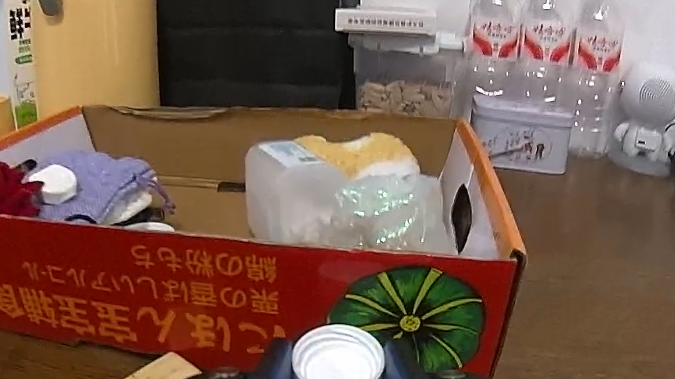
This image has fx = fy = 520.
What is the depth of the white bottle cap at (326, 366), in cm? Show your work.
Real size ≈ 2.1 cm
Edges: (292, 366), (383, 366)
Size in pixels = 383 - 292 = 91 px
Depth = focal length * real size / size in pixels = 520 * 2.1 / 91 = 12.0 cm
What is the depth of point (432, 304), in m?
0.183
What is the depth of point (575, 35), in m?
0.522
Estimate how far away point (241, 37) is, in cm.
53.7
